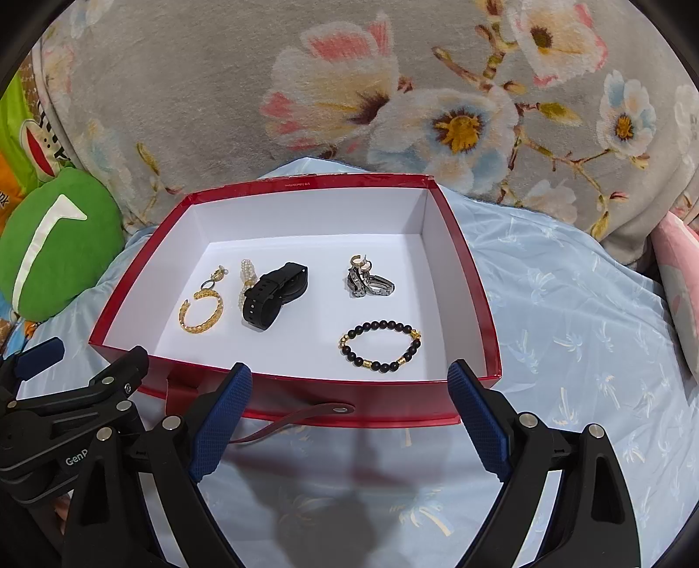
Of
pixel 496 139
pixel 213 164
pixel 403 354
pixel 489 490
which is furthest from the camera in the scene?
pixel 213 164

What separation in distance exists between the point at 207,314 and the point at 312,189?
0.637 feet

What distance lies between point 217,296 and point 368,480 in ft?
0.84

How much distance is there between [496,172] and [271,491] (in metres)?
0.48

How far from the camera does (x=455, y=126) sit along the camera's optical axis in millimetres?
286

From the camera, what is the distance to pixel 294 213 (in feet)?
1.10

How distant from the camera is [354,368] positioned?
0.779 ft

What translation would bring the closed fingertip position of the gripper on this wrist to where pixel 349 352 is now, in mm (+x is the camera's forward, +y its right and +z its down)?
(115, -3, 17)

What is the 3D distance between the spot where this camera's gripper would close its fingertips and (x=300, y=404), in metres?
0.07

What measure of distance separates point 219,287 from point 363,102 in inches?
11.53

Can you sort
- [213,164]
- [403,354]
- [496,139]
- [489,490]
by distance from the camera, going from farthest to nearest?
[213,164]
[496,139]
[403,354]
[489,490]

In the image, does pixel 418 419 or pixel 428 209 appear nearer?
pixel 418 419

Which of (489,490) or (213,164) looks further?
(213,164)

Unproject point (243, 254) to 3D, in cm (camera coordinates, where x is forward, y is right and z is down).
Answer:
(34.6, -14.6, -5.3)

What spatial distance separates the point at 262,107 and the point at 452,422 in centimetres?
41.0

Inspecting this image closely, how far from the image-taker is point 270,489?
16.1 centimetres

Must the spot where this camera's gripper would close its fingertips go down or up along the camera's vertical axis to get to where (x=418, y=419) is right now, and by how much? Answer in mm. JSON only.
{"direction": "down", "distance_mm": 66}

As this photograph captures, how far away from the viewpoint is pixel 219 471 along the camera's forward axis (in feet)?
0.55

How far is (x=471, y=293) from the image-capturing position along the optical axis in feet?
0.63

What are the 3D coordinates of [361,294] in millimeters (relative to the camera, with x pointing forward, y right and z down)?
(289, 11, 1)

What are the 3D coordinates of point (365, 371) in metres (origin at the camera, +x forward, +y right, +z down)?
(0.235, 0.012, 0.070)

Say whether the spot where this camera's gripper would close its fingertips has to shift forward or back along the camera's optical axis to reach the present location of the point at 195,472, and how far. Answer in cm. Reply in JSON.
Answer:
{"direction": "back", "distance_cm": 7.3}

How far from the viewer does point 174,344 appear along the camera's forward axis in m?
0.26

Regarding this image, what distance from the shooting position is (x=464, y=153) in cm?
31.9

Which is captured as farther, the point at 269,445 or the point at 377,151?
the point at 377,151

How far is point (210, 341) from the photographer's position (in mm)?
258

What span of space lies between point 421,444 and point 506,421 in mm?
148
